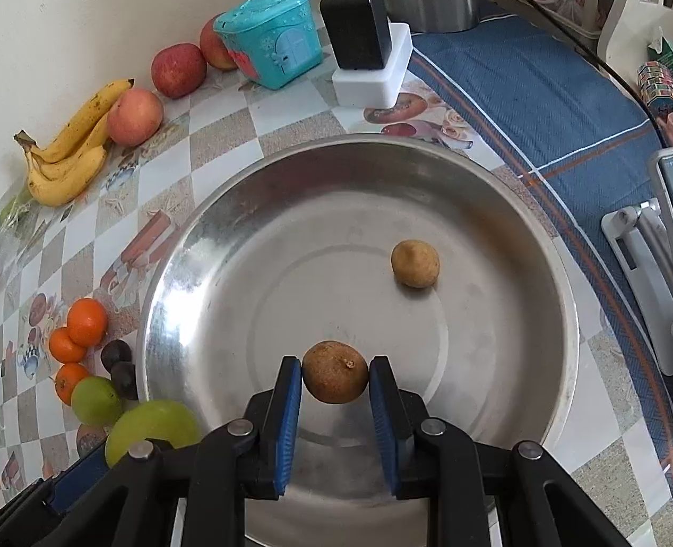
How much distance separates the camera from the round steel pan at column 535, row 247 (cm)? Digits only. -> 13.6
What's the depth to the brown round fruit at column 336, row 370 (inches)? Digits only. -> 4.5
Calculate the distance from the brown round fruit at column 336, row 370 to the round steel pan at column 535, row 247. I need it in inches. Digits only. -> 4.3
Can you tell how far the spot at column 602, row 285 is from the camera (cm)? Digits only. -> 14.4
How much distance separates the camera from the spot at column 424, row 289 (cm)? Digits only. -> 17.1
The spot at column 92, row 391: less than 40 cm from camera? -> Yes
